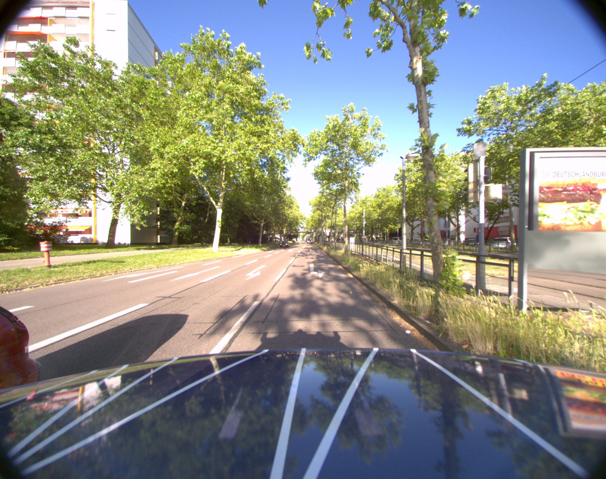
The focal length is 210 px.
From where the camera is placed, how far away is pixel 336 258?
1523 cm

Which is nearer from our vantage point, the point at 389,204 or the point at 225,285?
the point at 225,285

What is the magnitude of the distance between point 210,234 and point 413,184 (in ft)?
110

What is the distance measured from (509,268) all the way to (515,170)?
69.0 feet

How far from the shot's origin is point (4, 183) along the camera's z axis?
13813mm

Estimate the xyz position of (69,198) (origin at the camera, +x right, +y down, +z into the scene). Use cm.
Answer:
(-1529, -282, 1384)

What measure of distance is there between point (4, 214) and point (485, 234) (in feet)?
81.0

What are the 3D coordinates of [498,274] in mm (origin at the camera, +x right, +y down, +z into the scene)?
(3410, 575, 3735)

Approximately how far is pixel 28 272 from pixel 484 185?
17.5 m

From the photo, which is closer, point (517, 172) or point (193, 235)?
point (517, 172)

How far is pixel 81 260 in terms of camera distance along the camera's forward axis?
13.5 meters

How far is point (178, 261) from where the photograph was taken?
15.8m

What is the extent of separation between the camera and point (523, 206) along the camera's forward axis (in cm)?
324

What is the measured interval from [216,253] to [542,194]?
22497 mm

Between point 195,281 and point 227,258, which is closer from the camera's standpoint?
point 195,281

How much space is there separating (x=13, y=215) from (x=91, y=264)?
8.38 metres

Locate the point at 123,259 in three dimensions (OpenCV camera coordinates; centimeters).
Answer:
(-1186, 117, 1394)

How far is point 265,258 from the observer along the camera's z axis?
64.9ft

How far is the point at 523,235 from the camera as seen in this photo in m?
3.22

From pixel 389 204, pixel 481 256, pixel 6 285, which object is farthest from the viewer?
pixel 389 204

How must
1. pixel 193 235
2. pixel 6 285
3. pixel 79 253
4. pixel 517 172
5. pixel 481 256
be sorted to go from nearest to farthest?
pixel 481 256 → pixel 6 285 → pixel 79 253 → pixel 517 172 → pixel 193 235

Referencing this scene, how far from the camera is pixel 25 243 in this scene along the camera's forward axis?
14.7 meters

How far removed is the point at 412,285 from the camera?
18.6 feet
